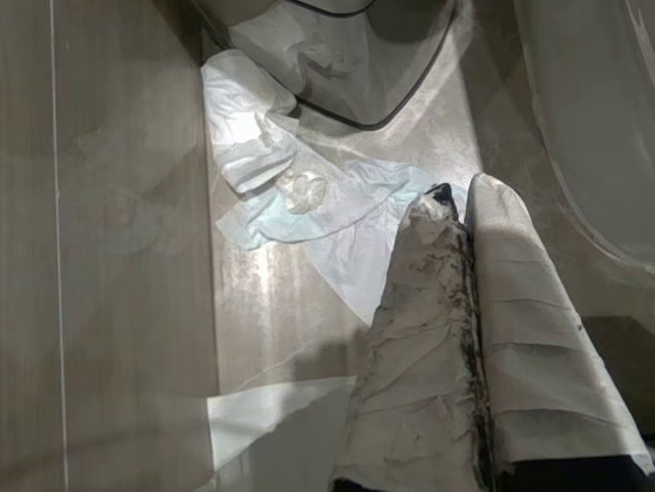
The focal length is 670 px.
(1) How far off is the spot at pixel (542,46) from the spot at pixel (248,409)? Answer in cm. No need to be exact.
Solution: roughly 46 centimetres
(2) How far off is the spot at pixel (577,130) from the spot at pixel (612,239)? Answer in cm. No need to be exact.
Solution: roughly 12 centimetres
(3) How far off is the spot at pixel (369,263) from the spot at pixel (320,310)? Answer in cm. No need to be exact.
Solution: roughly 7 centimetres
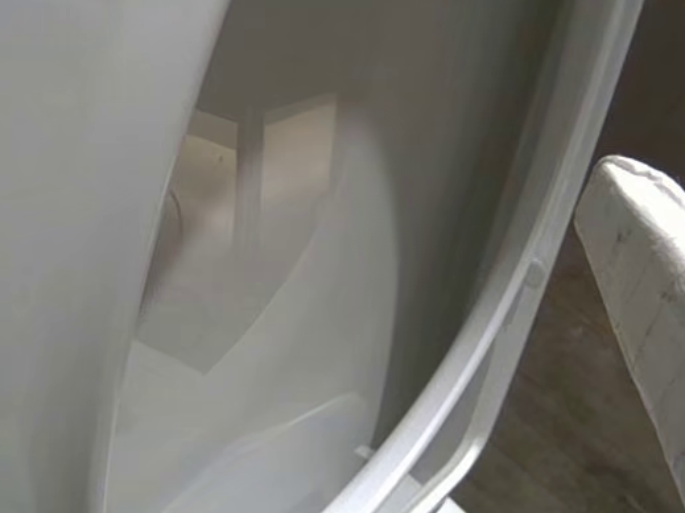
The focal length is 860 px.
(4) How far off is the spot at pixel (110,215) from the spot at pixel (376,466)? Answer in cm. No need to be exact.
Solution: roughly 21 centimetres
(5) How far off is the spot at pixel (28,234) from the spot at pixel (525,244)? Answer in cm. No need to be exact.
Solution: roughly 24 centimetres
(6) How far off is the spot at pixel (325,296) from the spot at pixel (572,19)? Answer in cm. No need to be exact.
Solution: roughly 12 centimetres
